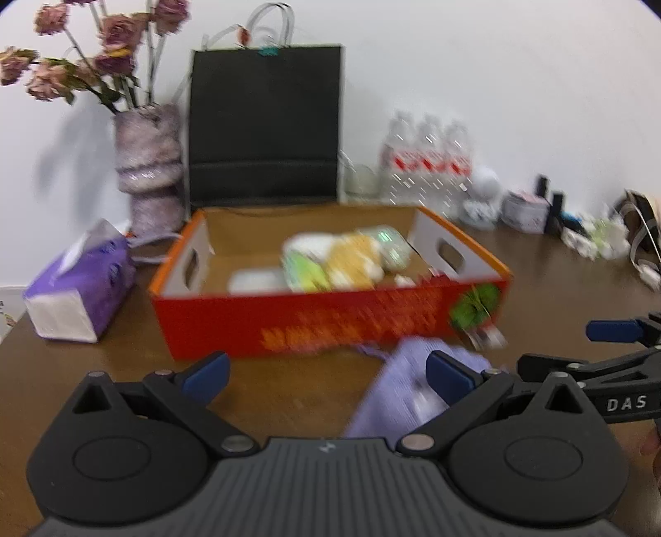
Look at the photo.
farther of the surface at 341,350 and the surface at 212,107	the surface at 212,107
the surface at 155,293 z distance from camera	0.214 meters
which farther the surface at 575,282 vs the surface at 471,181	the surface at 471,181
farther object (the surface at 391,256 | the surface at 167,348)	the surface at 391,256
